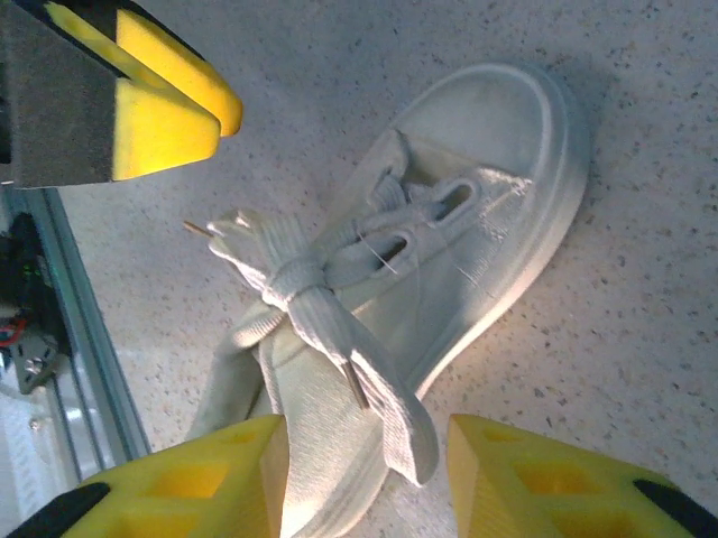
**To pass between the knot and the shoe without going around either, which side of the knot should the fingers skim past, right or left?**
Right

**If the shoe slid steadily rightward across the picture while the knot stayed put, would their side-to-side gap shrink at first?**
No

